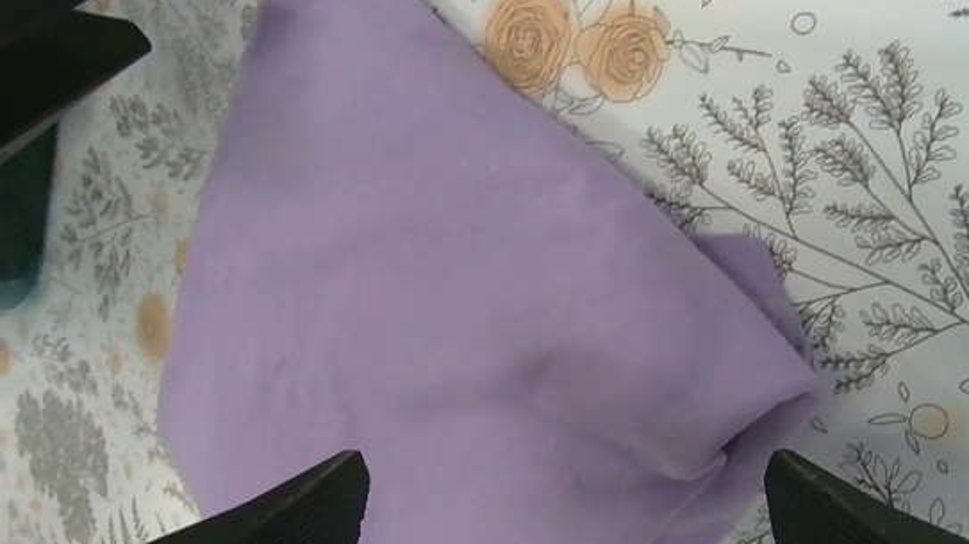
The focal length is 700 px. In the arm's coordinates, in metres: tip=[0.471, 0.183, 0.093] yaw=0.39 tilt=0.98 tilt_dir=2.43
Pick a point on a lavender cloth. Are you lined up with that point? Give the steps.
Lavender cloth: at (430, 286)
Going straight down, the gripper lands at: (652, 443)
Gap right in the image ~ -0.086 m
Gap up in the image ~ 0.045 m
Image right, in the arm's axes = (cos(yaw), sin(yaw)) = (cos(0.39), sin(0.39)) = (0.925, 0.380)
Image up, in the arm's axes = (-sin(yaw), cos(yaw)) = (-0.380, 0.925)
Move = gap right * image right + gap up * image up = -0.086 * (0.925, 0.380) + 0.045 * (-0.380, 0.925) = (-0.097, 0.009) m
New position = tip + move = (0.471, 0.183) + (-0.097, 0.009) = (0.374, 0.192) m
Length of the move = sqrt((-0.097)**2 + 0.009**2) = 0.097 m
Lined up (within 0.02 m)? 0.097 >= 0.02, so no
